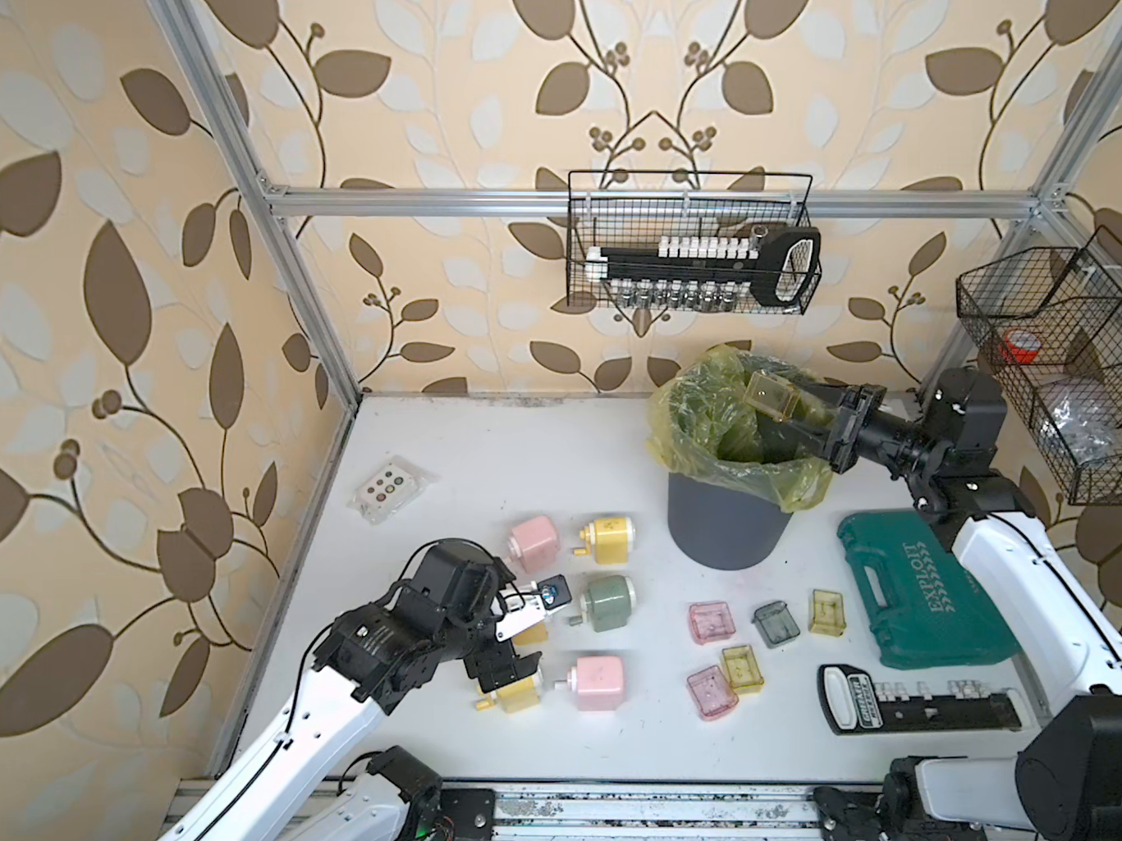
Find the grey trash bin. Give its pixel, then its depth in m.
(716, 527), 0.981 m
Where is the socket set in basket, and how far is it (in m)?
(780, 267), 0.854 m
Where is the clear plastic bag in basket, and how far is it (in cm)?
(1085, 423), 70.9 cm
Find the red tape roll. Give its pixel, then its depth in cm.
(1019, 347), 81.8 cm
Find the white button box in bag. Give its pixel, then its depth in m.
(392, 483), 1.051 m
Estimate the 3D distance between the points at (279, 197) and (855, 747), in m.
1.151
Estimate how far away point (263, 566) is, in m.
0.976
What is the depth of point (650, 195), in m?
0.925
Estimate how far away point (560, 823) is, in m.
0.770
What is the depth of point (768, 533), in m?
1.000
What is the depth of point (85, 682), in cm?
64.8
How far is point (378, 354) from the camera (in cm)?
119.5
